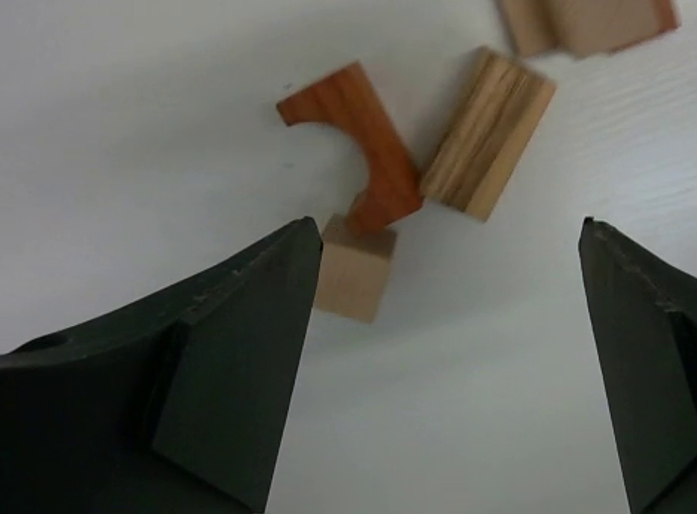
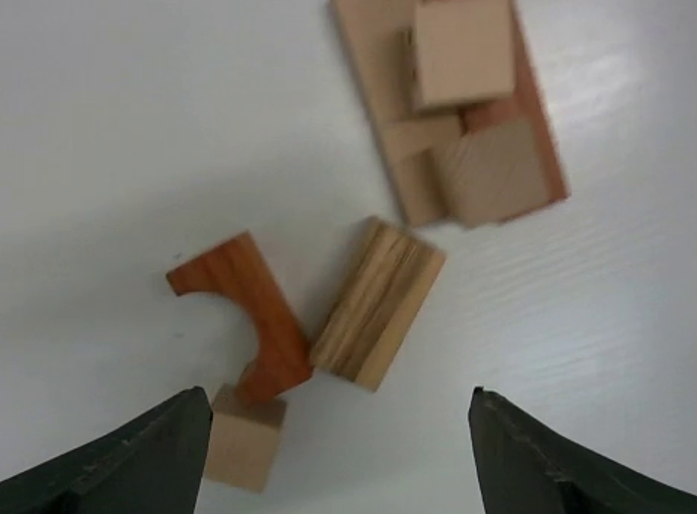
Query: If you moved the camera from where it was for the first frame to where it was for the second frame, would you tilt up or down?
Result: Up
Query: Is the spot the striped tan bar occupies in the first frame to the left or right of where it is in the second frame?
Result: Right
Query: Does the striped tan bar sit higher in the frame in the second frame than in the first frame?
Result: No
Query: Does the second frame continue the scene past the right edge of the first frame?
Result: Yes
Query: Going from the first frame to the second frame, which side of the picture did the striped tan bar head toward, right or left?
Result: Left
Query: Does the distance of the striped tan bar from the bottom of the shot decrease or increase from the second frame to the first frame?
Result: Increase
